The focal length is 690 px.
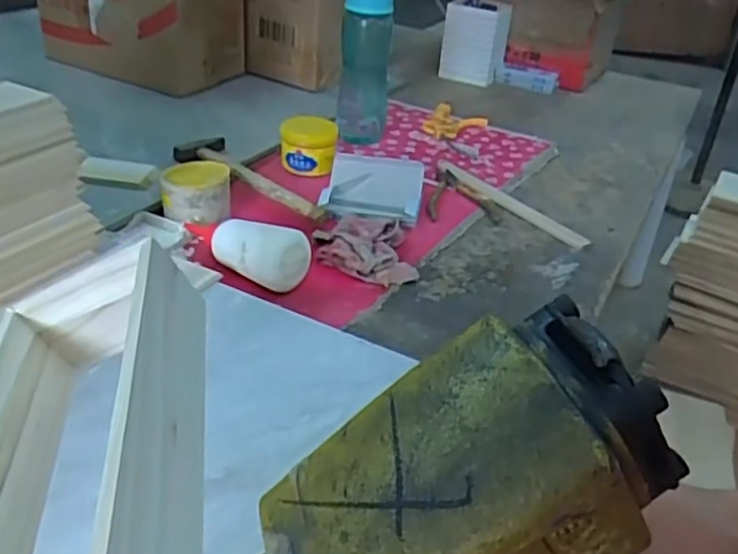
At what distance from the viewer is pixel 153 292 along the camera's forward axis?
1.238 ft

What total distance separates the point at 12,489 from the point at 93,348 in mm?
120

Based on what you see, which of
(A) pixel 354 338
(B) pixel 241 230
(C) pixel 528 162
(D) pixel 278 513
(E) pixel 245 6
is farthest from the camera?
(E) pixel 245 6

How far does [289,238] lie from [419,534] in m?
0.553

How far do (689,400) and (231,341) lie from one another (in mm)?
679

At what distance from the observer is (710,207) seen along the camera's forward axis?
35.12 inches

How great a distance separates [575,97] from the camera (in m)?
1.393

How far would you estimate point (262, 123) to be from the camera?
1.142m

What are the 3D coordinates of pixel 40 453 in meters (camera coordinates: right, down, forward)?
(-0.171, 0.092, 0.368)

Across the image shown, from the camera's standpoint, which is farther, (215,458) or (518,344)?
(215,458)

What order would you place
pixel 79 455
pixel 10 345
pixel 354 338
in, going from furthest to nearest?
1. pixel 354 338
2. pixel 79 455
3. pixel 10 345

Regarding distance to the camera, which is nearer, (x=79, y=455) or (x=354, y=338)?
(x=79, y=455)

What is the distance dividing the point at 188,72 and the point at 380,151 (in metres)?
0.400

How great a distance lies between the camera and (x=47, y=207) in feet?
2.131

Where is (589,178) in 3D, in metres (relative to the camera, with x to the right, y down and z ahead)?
(0.336, -0.150, 1.040)

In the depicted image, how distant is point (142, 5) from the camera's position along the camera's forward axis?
1.178m

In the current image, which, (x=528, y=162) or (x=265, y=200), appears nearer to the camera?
(x=265, y=200)

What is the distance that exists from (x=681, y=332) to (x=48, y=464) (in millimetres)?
848

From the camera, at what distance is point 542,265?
80.3 cm

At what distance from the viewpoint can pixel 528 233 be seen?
34.25 inches

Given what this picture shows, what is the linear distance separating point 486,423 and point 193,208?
69.0 cm

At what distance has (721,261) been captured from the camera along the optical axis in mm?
891

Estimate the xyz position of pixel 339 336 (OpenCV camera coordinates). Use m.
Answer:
(-0.027, 0.055, 0.632)
